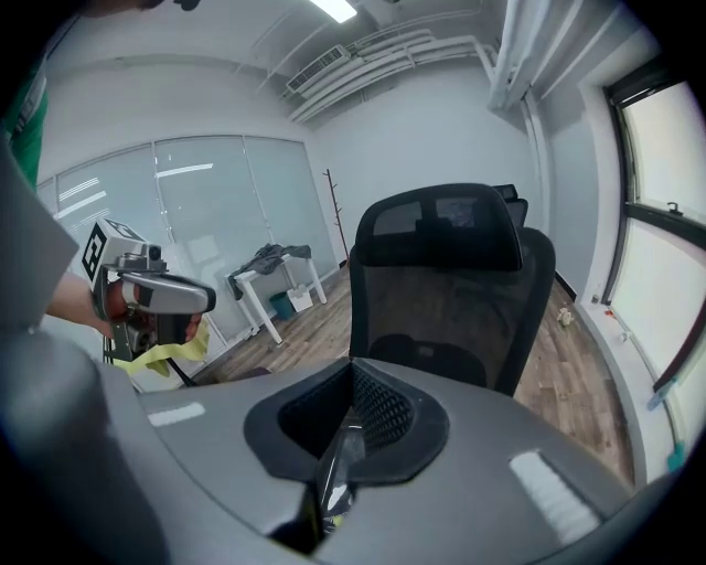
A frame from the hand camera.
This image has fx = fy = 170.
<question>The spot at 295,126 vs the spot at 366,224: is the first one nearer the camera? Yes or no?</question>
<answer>No.</answer>
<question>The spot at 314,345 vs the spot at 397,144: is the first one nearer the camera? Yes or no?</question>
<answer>Yes.</answer>
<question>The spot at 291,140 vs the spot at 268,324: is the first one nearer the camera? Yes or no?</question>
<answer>No.</answer>
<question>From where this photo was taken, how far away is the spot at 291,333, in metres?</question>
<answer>Approx. 1.61 m.</answer>
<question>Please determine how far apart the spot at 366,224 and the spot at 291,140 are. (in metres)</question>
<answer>Approx. 2.66 m.</answer>
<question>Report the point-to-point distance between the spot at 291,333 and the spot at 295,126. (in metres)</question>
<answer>Approx. 2.95 m.</answer>
